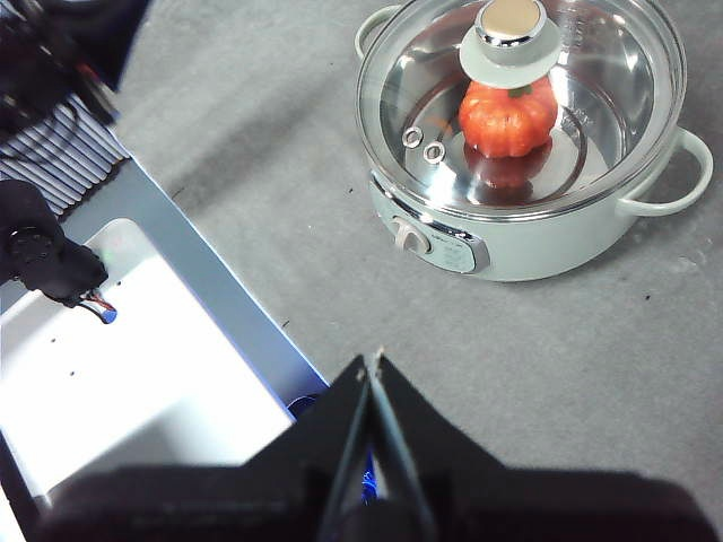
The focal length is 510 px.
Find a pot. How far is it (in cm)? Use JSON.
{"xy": [531, 242], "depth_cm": 37.2}
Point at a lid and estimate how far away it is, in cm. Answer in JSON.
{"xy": [588, 102], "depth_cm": 45.4}
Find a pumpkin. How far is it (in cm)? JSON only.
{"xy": [508, 119], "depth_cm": 41.7}
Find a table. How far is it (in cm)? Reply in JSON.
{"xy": [272, 169], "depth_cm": 58.1}
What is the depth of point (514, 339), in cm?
45.0
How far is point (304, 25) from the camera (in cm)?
65.8
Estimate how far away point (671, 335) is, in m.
0.42
